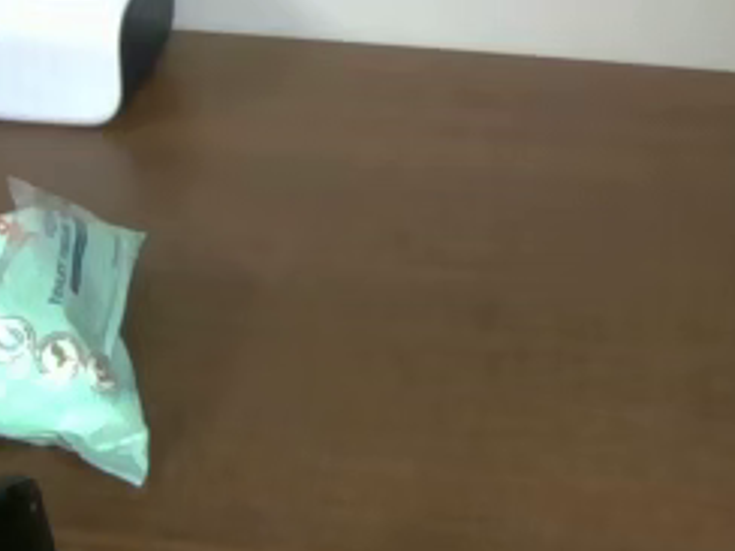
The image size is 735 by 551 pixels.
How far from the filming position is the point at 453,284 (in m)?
0.413

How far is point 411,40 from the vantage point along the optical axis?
62.0cm

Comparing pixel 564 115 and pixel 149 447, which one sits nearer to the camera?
pixel 149 447

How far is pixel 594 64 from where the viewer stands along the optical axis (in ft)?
1.961

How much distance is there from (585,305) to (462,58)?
0.827 ft

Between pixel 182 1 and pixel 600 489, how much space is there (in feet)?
1.449

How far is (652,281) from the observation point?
0.411 meters

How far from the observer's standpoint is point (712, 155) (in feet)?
1.644

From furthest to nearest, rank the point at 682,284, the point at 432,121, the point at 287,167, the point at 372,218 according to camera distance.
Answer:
1. the point at 432,121
2. the point at 287,167
3. the point at 372,218
4. the point at 682,284

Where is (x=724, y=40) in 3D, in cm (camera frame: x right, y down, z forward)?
(22.5, -14.7, 57.9)

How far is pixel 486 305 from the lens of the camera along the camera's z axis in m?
0.401

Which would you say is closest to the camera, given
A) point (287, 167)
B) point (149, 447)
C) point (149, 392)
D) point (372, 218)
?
point (149, 447)

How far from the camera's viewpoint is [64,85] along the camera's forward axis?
519 millimetres

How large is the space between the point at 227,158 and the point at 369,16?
16.9cm

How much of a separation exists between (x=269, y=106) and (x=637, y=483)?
31.4 centimetres

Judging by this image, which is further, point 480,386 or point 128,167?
point 128,167

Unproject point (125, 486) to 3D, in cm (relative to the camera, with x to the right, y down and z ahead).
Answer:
(-7.4, 6.5, 33.2)

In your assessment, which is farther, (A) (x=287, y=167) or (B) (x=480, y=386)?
(A) (x=287, y=167)

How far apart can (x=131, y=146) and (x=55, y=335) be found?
8.33 inches

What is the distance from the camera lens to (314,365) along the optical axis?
37.5 centimetres

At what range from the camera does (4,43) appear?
1.679 ft

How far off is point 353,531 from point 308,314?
0.356 feet

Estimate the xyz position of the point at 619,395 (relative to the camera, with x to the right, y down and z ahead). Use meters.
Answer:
(0.093, 0.044, 0.355)
